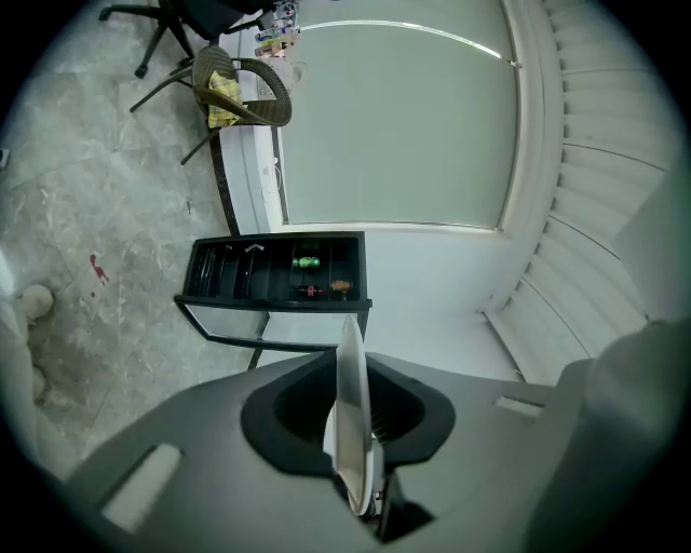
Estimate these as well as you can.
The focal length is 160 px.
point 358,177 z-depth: 114.1 cm
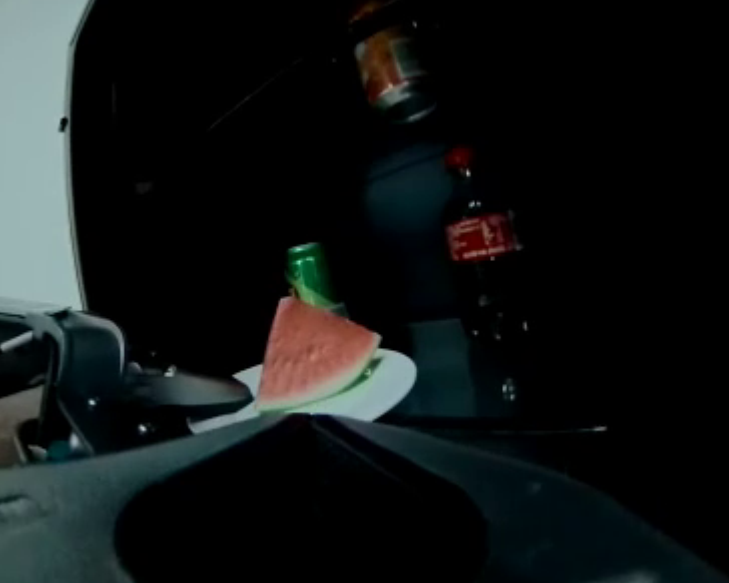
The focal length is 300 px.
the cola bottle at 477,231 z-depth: 22.3 cm
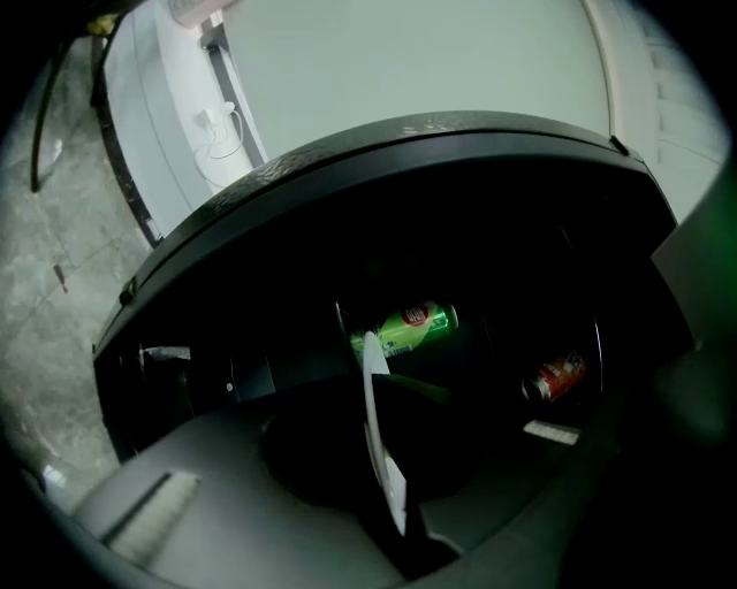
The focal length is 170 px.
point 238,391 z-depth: 32.5 cm
